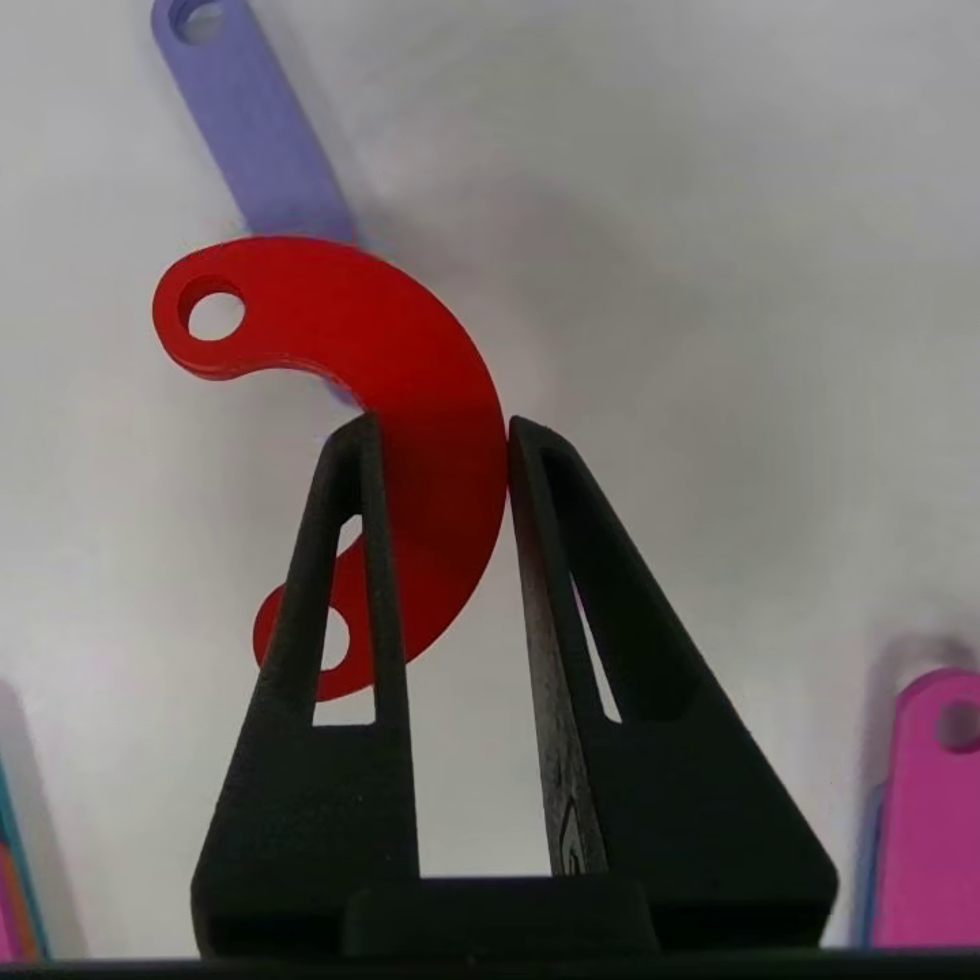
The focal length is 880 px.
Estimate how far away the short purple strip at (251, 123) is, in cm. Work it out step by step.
Actual size ≈ 1.9 cm
Edge pixels: (206, 145), (299, 100)
Size in the image = √((299 − 206)² + (145 − 100)²) = 103 px
Depth = focal length × actual size ÷ size in the image = 880 × 1.9 ÷ 103 = 16.2 cm
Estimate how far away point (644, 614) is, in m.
0.094
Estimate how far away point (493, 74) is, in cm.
16.1
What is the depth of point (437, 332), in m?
0.130
